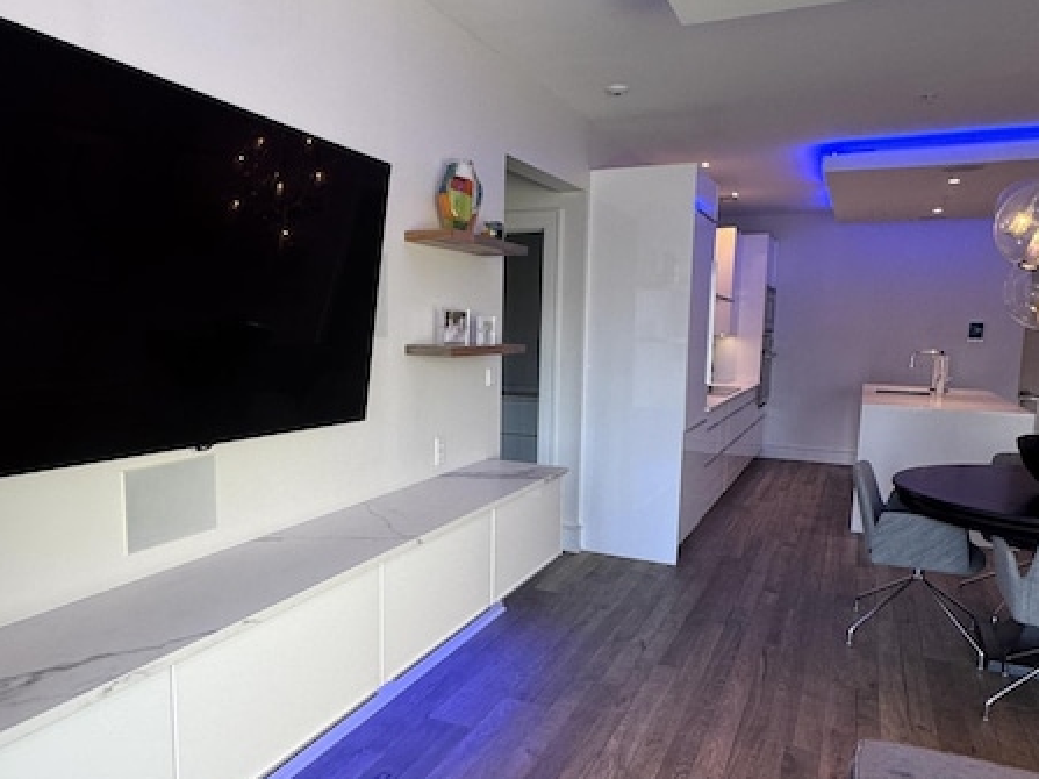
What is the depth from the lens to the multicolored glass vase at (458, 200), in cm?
319.7
